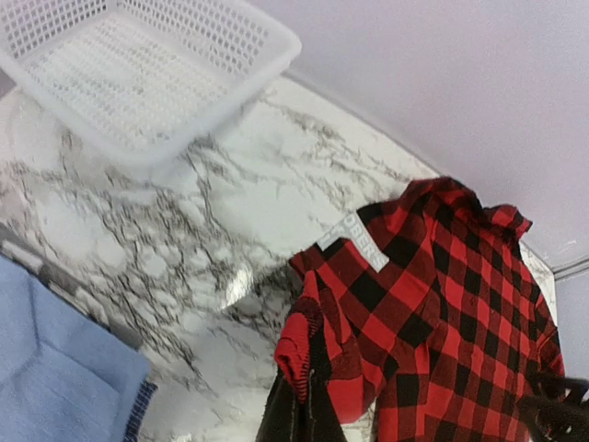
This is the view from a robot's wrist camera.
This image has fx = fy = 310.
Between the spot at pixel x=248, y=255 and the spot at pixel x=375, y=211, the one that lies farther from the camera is the spot at pixel x=375, y=211.
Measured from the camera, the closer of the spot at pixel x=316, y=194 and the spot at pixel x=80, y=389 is the spot at pixel x=80, y=389.
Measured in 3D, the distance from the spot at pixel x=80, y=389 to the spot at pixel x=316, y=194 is 0.313 m.
